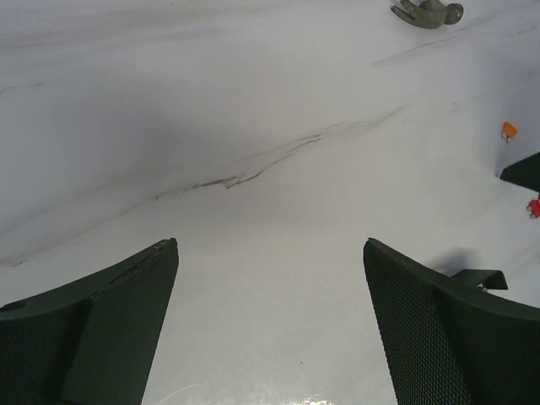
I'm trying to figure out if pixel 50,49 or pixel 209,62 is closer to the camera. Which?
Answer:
pixel 50,49
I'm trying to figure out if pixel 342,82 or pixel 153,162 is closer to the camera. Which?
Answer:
pixel 153,162
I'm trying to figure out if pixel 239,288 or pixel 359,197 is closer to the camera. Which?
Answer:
pixel 239,288
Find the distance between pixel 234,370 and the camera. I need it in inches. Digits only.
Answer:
8.8
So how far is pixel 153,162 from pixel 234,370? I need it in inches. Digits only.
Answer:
5.9
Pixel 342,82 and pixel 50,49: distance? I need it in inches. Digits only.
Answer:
8.6
